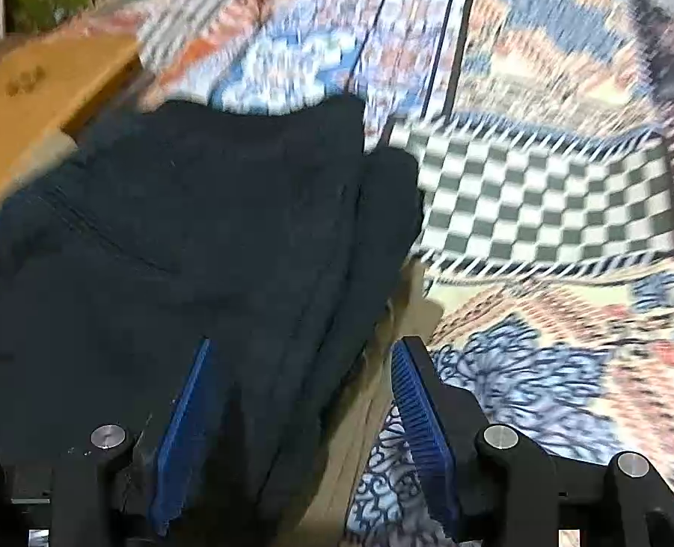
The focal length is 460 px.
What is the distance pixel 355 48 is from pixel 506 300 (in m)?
0.28

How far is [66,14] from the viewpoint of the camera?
112.2cm

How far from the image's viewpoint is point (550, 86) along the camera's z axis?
1.053ft

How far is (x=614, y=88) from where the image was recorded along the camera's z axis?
0.30 meters

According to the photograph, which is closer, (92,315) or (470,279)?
(92,315)

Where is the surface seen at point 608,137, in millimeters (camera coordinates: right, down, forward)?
(190, -90, 271)

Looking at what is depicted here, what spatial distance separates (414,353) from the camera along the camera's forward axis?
0.11 meters

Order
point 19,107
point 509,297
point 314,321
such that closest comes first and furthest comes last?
point 314,321 → point 509,297 → point 19,107

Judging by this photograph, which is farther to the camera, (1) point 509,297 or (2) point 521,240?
(2) point 521,240

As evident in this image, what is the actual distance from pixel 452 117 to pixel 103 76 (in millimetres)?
464

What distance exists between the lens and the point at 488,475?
7.2 centimetres

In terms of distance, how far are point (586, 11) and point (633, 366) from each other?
0.38 metres

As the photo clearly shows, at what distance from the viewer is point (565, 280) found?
0.20m

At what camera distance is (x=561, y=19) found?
1.148 ft

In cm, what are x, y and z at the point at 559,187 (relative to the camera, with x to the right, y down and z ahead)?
(14.4, -5.3, 26.9)

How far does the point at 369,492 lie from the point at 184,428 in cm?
9.2

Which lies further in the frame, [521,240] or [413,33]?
[413,33]

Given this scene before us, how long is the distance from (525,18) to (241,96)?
0.27m

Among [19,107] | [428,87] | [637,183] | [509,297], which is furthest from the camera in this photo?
[19,107]

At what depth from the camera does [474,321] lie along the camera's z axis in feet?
0.64

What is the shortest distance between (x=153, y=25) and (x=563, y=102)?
25.31 inches

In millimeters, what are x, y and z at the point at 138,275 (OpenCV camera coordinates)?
(-85, 2, 185)

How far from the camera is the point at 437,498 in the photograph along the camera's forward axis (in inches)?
2.93
